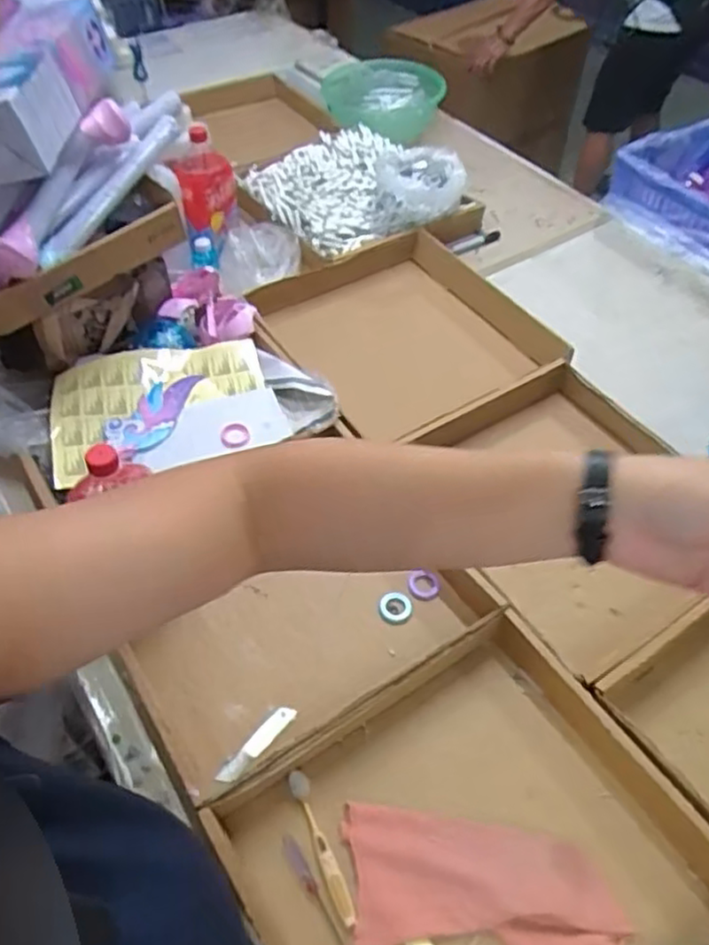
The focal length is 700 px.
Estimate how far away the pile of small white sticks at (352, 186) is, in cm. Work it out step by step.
Opposite edges: (274, 221), (453, 152)
Physical span ≈ 36.1 cm
Span in the image = sqrt((453 - 274)^2 + (221 - 152)^2) = 192 px
Depth = focal length * physical span / span in the image = 700 * 36.1 / 192 = 131.6 cm
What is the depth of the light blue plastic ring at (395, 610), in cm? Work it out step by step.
Opposite edges: (377, 608), (413, 608)
Physical span ≈ 4.2 cm
Span in the image = 413 - 377 = 36 px
Depth = focal length * physical span / span in the image = 700 * 4.2 / 36 = 81.7 cm
